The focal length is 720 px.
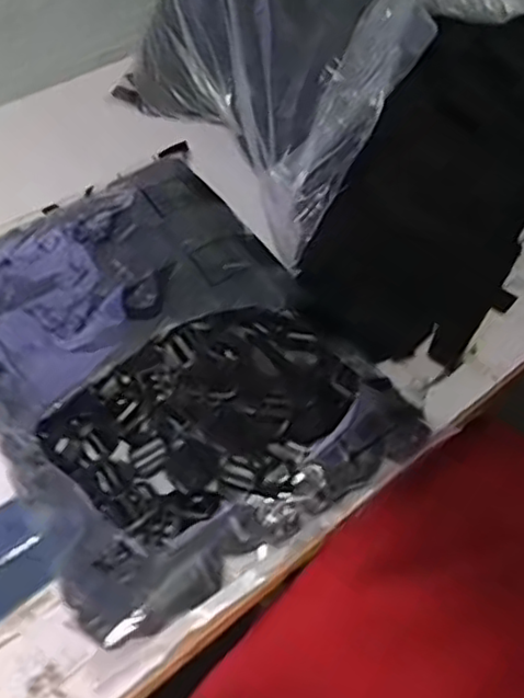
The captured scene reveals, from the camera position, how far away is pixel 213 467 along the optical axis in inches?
22.08

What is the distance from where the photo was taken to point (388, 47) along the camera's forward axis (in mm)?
607

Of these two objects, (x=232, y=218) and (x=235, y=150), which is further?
(x=235, y=150)

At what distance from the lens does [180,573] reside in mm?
507

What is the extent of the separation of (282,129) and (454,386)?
0.900 ft

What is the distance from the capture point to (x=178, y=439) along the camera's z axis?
57.1cm

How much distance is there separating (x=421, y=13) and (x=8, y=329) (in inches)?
18.38

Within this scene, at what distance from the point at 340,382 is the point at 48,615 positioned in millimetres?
255

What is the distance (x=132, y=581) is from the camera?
507mm

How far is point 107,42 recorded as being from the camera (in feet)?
2.92

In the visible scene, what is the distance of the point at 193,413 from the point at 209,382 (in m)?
0.03

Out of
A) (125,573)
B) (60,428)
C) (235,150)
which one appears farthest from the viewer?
(235,150)

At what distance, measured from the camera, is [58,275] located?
0.61m

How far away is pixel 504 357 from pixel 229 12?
1.366 feet

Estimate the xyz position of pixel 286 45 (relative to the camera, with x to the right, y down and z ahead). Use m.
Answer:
(0.023, -0.286, 0.640)

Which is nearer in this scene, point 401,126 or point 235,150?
point 401,126

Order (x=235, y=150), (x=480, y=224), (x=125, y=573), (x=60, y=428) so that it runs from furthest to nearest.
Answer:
(x=235, y=150)
(x=480, y=224)
(x=60, y=428)
(x=125, y=573)

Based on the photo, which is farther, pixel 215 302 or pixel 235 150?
pixel 235 150

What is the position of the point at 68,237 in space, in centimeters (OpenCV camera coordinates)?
(-17.2, -10.0, 62.8)

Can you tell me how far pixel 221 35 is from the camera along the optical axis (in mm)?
671

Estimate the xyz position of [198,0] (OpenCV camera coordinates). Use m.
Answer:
(-0.065, -0.355, 0.685)

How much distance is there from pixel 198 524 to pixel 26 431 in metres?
0.15

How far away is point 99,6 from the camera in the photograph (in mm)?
847
